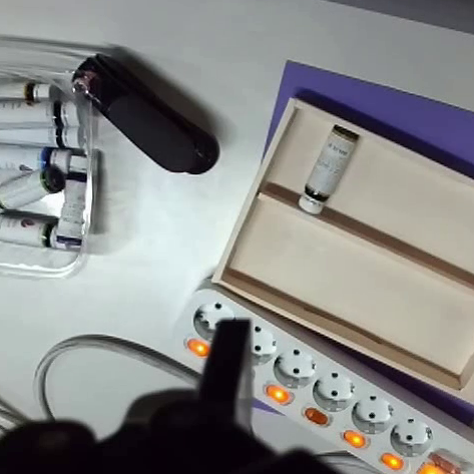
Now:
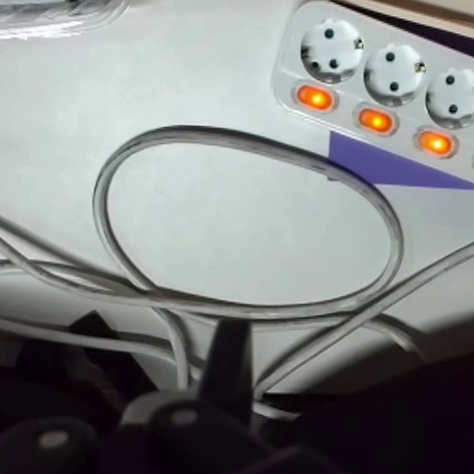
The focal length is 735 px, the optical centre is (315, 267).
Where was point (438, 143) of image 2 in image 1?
[279, 394]
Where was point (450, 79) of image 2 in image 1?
[296, 351]
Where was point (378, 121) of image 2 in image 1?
hidden
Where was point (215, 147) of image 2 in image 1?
[131, 359]
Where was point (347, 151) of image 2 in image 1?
hidden
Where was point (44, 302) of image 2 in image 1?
out of view
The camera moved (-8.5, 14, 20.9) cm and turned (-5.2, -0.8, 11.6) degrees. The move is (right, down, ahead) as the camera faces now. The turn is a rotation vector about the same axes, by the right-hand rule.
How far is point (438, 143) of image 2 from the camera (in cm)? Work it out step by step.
Same point in image 1: (279, 394)
Lens distortion: small
Without the rotation = (279, 394) rotated by (5.2, 0.8, -11.6) degrees = (309, 330)
Disparity in y = 330 - 143 = 187 px
Pixels from centre = 330 - 267 = 63 px
Depth = (focal length * move down - pixels from centre * move ahead) / disparity = (735 * 14 - 63 * 20.9) / 187 = (10290 - 1316.7) / 187 = 8973.3 / 187 = 48.0 cm
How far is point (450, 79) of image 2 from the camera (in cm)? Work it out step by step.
Same point in image 1: (296, 351)
Lens distortion: small
Without the rotation = (296, 351) rotated by (5.2, 0.8, -11.6) degrees = (317, 285)
Disparity in y = 285 - 79 = 206 px
Pixels from centre = 285 - 267 = 18 px
Depth = (focal length * move down - pixels from centre * move ahead) / disparity = (735 * 14 - 18 * 20.9) / 206 = (10290 - 376.2) / 206 = 9913.8 / 206 = 48.1 cm
